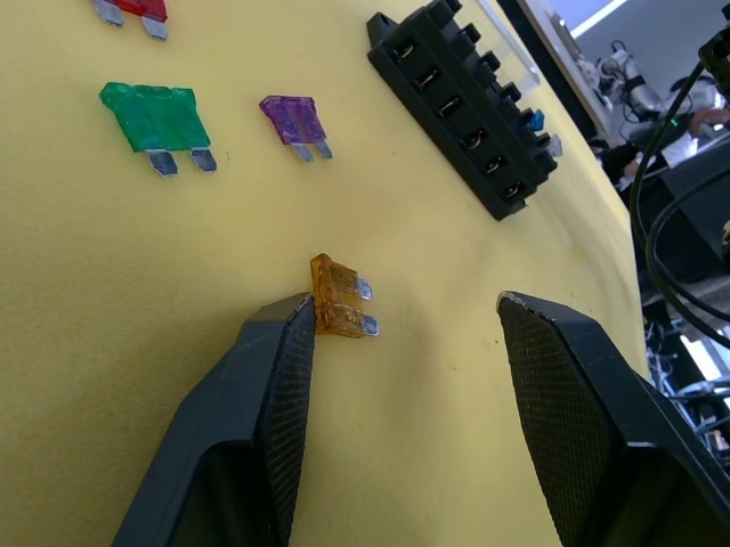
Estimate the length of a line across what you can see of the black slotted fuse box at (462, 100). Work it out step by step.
Actual size ≈ 4.0 cm
Endpoints: (425, 129), (497, 75)
Size in the image = √((497 - 425)² + (129 - 75)²) = 90 px
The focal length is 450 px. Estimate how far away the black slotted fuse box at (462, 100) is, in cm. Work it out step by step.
Depth = focal length · actual size / size in the image = 450 · 4.0 / 90 = 20.0 cm
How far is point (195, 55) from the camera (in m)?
0.119
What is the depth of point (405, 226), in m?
0.151
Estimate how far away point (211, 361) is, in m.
0.082
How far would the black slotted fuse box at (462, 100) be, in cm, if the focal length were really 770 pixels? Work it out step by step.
Depth = focal length · actual size / size in the image = 770 · 4.0 / 90 = 34.2 cm
